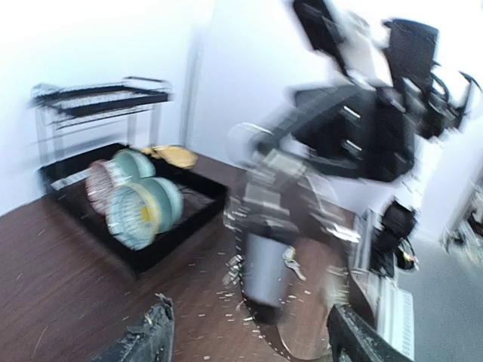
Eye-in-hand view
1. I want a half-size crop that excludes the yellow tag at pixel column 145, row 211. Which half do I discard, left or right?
left
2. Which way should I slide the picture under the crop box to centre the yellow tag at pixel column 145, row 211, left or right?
right
